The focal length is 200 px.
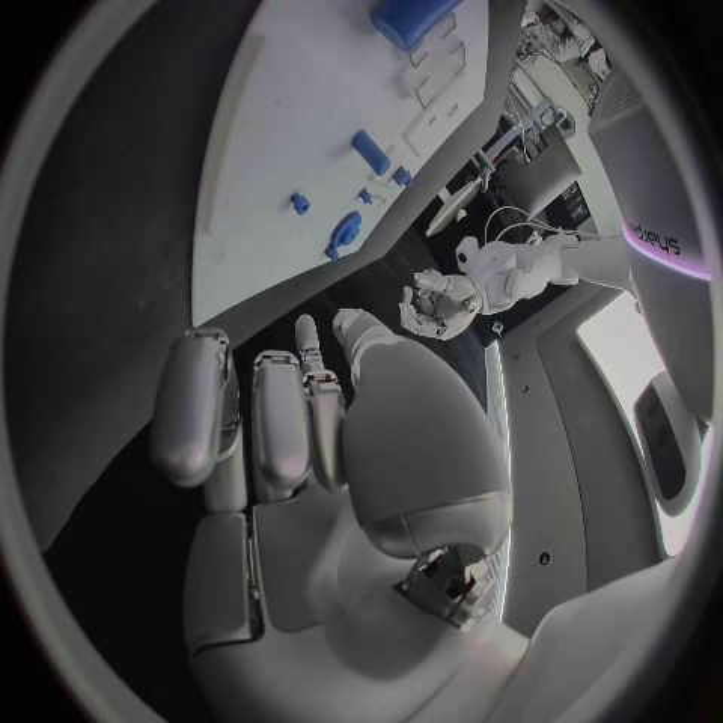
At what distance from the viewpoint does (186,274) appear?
0.418ft

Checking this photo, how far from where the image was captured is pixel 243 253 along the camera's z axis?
0.545 feet

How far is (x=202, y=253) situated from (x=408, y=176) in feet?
0.969

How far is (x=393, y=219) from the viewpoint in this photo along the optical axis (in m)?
0.509

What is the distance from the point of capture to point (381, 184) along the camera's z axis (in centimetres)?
27.2

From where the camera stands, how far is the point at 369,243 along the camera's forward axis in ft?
1.734

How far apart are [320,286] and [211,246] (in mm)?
346

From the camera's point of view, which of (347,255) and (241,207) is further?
(347,255)

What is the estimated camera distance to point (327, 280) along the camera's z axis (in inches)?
18.69

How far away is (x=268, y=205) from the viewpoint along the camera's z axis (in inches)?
5.18

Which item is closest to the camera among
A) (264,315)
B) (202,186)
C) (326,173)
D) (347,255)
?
(202,186)

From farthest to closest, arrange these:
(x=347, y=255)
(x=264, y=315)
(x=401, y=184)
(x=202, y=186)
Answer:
(x=347, y=255) → (x=264, y=315) → (x=401, y=184) → (x=202, y=186)

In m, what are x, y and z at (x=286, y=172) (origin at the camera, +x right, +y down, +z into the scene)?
(-0.050, -0.110, 0.119)

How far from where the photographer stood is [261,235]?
0.553 feet

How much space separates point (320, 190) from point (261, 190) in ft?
0.244

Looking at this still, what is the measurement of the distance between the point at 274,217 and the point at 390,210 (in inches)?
14.66

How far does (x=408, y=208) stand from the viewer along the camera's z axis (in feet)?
1.704

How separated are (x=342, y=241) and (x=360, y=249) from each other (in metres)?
0.208

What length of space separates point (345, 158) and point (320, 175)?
0.031 m

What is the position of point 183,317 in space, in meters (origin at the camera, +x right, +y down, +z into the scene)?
(-0.171, -0.034, 0.156)

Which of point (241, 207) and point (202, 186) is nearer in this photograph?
point (202, 186)

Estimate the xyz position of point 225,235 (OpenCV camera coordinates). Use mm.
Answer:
(-104, -80, 131)

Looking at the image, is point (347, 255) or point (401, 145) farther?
point (347, 255)
